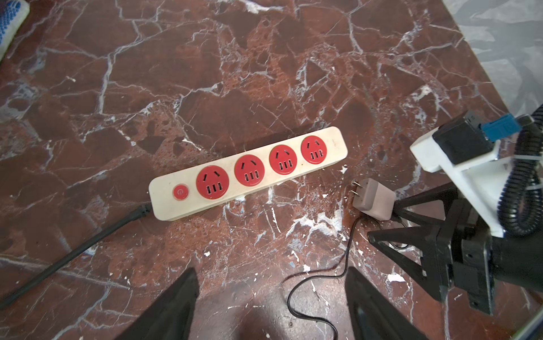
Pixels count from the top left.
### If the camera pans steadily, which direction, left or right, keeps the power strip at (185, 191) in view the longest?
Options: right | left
left

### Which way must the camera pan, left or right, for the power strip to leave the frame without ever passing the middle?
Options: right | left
right

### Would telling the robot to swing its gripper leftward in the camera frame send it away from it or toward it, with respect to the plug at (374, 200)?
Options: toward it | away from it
away from it

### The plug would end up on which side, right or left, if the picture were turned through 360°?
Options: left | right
right

